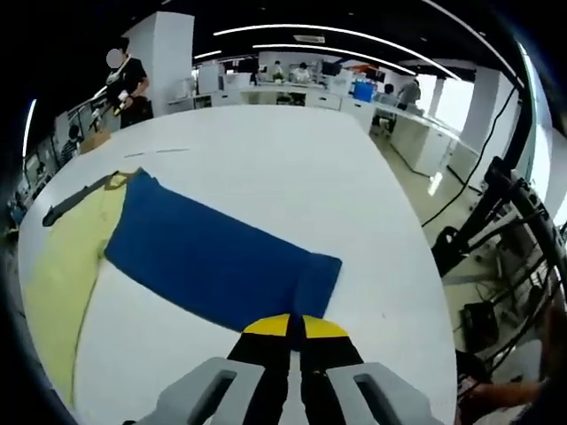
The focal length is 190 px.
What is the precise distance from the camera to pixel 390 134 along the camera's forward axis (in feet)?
9.80

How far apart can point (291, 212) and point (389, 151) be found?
3.19 metres

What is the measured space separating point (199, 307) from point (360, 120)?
230.3cm

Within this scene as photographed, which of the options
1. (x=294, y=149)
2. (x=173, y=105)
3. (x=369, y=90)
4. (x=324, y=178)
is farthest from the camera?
(x=173, y=105)

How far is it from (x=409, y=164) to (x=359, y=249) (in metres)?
2.84

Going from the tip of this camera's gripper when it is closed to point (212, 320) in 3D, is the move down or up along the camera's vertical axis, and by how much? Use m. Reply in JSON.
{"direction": "down", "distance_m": 0.020}

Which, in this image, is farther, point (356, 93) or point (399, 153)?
point (399, 153)

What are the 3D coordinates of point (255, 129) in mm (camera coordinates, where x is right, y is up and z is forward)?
(-100, 274, 464)

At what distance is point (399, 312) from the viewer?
14.1 centimetres

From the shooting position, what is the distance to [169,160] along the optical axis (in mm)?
331

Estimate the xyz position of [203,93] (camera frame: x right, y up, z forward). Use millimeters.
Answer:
(-1112, 1698, 1716)

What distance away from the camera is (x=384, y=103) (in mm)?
2615

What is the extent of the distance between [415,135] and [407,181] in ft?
2.78

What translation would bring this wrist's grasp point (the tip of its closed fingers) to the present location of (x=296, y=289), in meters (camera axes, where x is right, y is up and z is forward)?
(-0.007, 0.003, 0.026)

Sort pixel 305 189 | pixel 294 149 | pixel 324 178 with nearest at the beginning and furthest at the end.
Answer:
pixel 305 189 < pixel 324 178 < pixel 294 149

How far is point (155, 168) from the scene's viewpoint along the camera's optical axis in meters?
0.31

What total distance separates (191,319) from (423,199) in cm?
226.8

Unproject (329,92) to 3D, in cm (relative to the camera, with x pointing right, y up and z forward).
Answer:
(43.6, 158.4, 174.2)

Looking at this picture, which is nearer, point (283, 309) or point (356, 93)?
point (283, 309)

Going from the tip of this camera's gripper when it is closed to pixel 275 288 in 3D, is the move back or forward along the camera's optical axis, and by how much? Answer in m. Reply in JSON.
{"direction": "forward", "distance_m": 0.028}

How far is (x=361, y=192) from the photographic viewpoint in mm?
272

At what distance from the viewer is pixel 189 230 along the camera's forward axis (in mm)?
194

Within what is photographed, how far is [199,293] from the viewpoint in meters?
0.14

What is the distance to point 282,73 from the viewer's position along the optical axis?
12.569ft

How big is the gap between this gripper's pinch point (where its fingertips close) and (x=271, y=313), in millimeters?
32

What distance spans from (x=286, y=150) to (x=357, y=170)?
0.15 m

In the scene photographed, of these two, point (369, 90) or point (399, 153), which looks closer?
point (369, 90)
